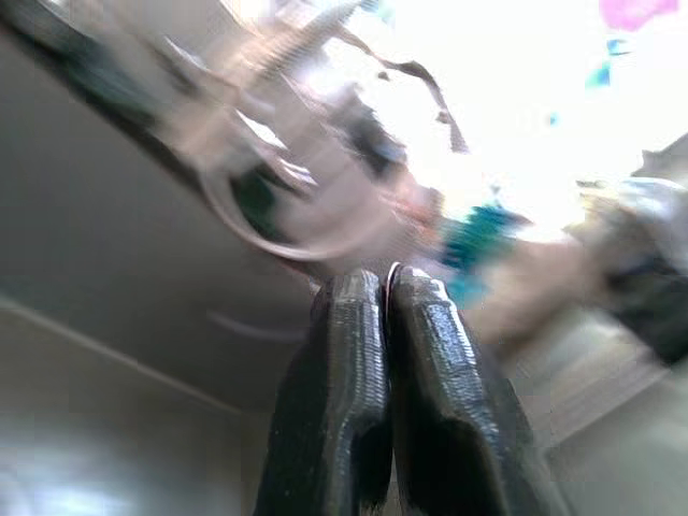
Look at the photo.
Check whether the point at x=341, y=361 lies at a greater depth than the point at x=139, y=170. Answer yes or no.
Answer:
no
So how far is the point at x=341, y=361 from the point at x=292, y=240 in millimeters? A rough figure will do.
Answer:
457mm
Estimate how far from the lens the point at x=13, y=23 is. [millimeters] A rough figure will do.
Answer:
313mm
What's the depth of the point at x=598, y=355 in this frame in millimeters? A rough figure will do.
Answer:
446mm
